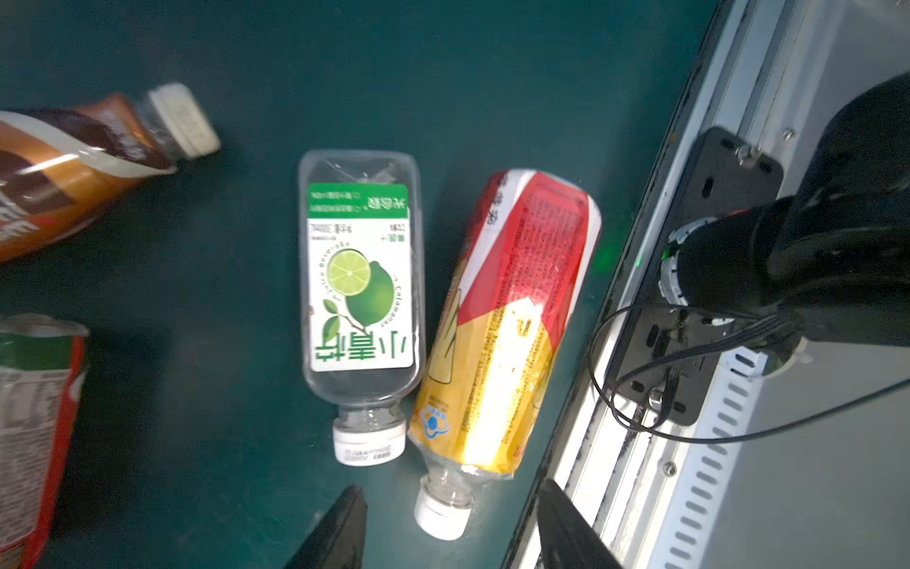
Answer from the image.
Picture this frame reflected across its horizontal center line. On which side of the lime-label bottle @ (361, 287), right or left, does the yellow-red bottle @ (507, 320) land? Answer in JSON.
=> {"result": "right"}
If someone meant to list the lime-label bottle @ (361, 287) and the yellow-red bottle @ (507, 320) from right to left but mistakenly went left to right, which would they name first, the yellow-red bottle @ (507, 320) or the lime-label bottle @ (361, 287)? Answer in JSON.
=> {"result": "the lime-label bottle"}
